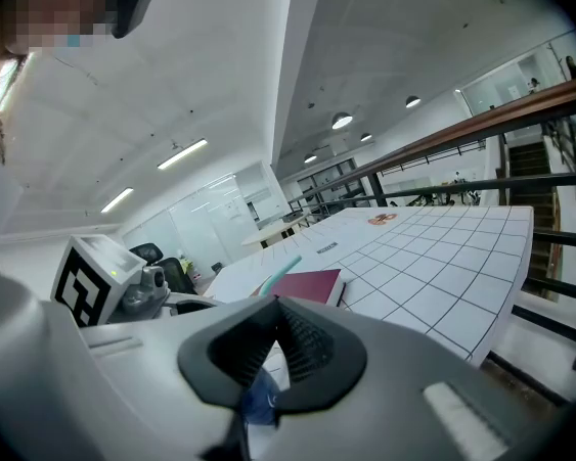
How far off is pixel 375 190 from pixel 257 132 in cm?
402.0

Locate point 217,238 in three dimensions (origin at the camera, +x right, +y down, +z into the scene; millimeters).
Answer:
(-2005, 247, 4137)

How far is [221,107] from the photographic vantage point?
272.7 cm

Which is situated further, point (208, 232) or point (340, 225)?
point (208, 232)

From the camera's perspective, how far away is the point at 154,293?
117 mm

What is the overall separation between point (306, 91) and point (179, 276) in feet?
13.535

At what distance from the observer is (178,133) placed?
2798mm

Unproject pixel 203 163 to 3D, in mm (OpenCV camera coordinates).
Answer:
(-2356, -1879, 3710)

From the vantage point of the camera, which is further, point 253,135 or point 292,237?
point 253,135

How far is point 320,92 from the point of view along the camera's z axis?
2917 mm

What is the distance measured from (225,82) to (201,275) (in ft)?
16.292

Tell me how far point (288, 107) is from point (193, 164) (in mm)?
3310

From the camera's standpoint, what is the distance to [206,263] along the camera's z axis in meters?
4.183

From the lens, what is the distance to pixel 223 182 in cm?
392.7

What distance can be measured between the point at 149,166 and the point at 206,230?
8.379 feet

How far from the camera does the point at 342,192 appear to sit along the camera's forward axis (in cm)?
691.9

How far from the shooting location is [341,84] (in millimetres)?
2783

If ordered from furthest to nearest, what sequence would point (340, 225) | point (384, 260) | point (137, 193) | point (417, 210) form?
point (137, 193) > point (340, 225) > point (417, 210) > point (384, 260)

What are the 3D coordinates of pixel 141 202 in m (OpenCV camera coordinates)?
(-4.520, -0.810, 3.584)

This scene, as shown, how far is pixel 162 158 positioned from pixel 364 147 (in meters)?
7.352

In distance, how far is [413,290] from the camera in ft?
0.748

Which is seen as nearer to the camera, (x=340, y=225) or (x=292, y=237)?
(x=340, y=225)

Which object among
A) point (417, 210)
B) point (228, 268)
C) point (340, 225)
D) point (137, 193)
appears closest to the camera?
point (417, 210)
